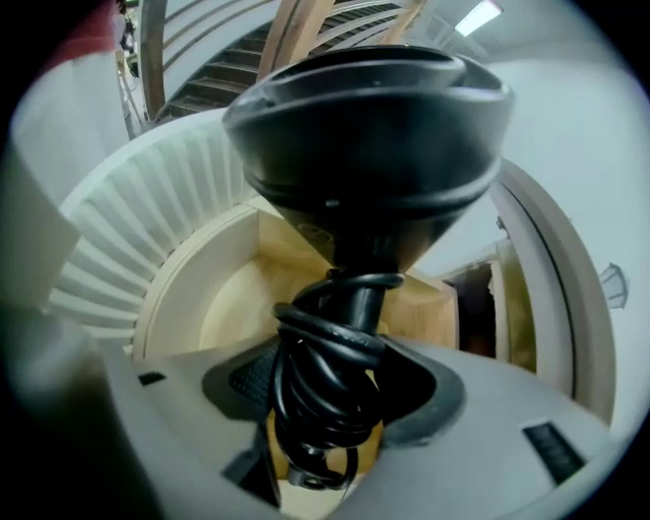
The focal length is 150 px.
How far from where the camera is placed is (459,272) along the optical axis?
165 mm

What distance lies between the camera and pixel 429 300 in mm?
197

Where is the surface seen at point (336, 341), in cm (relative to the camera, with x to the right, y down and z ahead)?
(0.5, 4.9, 8.1)

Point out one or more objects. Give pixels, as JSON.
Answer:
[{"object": "hair dryer", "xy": [365, 133]}]

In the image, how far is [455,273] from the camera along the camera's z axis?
16.9 centimetres

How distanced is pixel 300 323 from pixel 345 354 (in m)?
0.033

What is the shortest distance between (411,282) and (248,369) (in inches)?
7.17

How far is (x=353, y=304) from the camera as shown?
0.299 ft

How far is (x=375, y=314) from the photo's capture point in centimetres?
9.2

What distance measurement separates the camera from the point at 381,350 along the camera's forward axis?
0.264 ft

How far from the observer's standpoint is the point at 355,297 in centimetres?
9.1

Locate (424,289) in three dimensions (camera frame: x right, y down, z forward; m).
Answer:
(0.126, 0.044, 0.179)

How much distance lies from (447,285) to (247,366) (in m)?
0.239

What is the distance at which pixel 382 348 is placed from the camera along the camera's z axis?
0.081 metres
